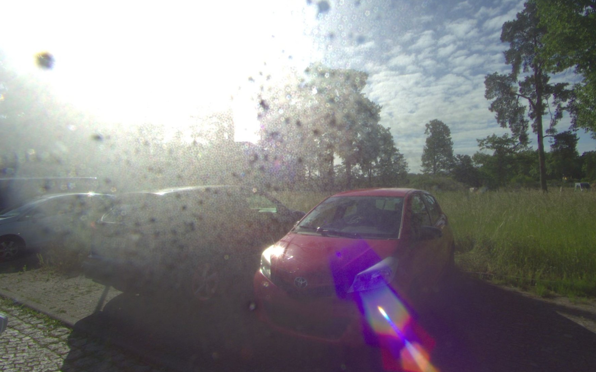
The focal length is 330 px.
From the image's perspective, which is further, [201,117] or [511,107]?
[201,117]

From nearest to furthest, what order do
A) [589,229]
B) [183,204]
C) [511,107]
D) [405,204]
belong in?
[405,204]
[183,204]
[589,229]
[511,107]

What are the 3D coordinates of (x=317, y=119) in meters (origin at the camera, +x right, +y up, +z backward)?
(2.88, 9.43, -49.19)

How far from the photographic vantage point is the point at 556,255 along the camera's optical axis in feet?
17.9

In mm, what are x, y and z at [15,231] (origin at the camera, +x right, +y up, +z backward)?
(-6627, -1024, -7857)

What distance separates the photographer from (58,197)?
886cm

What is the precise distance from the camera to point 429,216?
4342 mm

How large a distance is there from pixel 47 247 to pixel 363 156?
43.7 metres

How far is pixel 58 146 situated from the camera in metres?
43.5

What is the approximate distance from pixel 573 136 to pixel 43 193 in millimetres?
43632

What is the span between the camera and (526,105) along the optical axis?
38.4m

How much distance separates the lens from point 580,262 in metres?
5.10

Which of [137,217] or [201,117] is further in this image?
[201,117]

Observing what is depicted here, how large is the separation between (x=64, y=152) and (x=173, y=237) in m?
45.1

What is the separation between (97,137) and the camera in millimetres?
63237

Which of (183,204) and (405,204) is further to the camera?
(183,204)

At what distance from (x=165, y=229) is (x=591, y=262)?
6.23m

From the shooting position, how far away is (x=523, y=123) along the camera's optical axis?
39038mm

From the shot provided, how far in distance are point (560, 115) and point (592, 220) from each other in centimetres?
3975

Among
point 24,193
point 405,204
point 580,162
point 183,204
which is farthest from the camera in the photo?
point 580,162

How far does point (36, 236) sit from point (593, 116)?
2974cm

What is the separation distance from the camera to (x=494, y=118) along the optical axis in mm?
40520

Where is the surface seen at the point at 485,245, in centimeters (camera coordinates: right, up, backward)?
(351, -108, -618)
